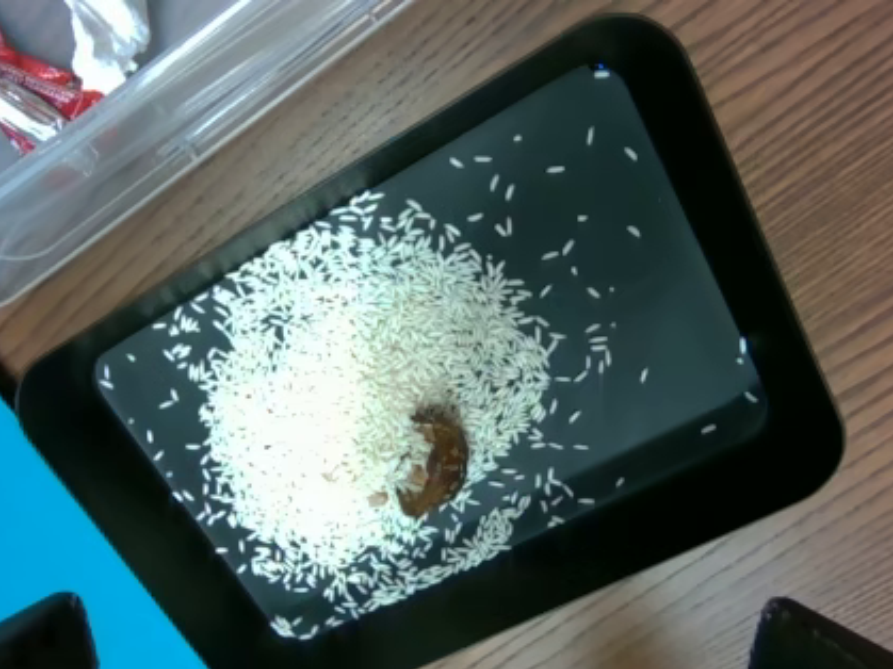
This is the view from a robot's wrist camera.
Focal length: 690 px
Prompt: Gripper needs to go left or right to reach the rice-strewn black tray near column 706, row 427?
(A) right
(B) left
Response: (A)

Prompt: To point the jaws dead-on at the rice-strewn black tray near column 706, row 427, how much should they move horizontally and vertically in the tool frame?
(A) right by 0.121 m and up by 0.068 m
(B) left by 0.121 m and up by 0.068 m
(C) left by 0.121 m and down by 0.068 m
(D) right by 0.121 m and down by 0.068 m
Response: (D)

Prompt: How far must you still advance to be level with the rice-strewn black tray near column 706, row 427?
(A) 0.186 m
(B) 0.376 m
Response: (A)

